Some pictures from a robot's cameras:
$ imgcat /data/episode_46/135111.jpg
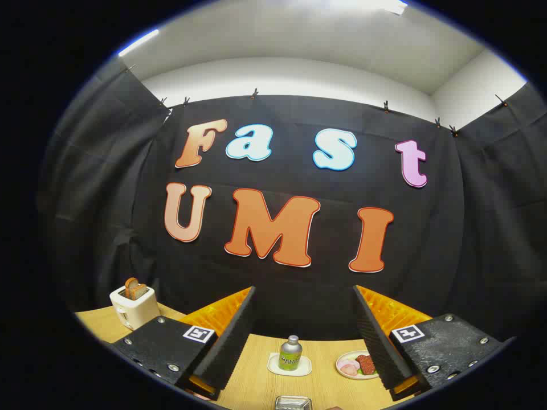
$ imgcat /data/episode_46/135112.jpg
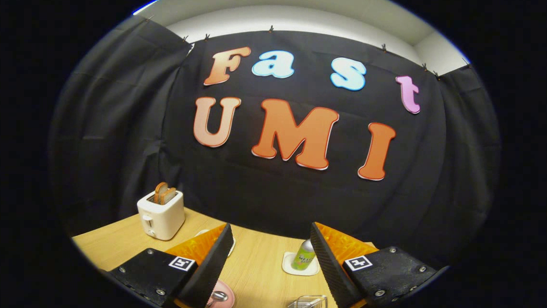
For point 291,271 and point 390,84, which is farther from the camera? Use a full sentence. Between point 291,271 and point 390,84, the one lying at greater depth is point 390,84.
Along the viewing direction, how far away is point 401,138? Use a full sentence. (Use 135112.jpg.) Point 401,138 has a depth from the camera of 58.5 centimetres.
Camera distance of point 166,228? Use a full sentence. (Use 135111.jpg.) The range from the camera to point 166,228 is 84.1 centimetres.
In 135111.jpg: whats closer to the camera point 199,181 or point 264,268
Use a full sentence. Of point 199,181 and point 264,268, nearest the camera position is point 264,268.
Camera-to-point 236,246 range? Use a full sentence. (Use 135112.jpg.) The depth of point 236,246 is 50.9 centimetres.
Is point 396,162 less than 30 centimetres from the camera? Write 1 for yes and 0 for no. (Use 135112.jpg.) 0
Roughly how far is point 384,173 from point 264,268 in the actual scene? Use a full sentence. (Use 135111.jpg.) distance from point 384,173 to point 264,268 is roughly 68.0 centimetres
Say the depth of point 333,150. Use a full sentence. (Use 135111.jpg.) Point 333,150 has a depth from the camera of 75.1 centimetres.
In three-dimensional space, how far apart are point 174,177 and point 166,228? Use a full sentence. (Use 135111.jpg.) As the crow flies, point 174,177 to point 166,228 is 29.9 centimetres.
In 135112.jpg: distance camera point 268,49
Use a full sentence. Point 268,49 is at a depth of 71.9 centimetres.
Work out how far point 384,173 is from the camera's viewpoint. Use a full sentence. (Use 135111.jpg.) Point 384,173 has a depth from the camera of 68.6 centimetres.
